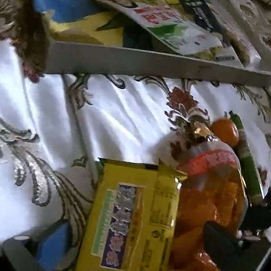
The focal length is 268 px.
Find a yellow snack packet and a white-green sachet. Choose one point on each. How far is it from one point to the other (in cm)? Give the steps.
Yellow snack packet: at (131, 227), depth ~ 15.1 cm
White-green sachet: at (171, 26), depth ~ 27.4 cm
Gap across the image ~ 19.4 cm
Depth gap = 27.4 - 15.1 = 12.3 cm
Distance = sqrt(gap across the image**2 + depth gap**2) = sqrt(19.4**2 + 12.3**2) = 23.0 cm
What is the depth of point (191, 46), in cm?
26.9
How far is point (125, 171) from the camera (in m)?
0.172
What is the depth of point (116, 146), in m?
0.193
